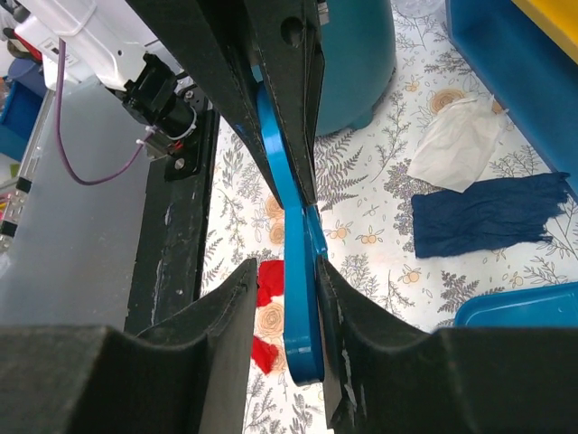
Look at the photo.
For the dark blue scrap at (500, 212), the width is 7.0 cm.
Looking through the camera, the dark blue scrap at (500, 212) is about 33.4 cm away.
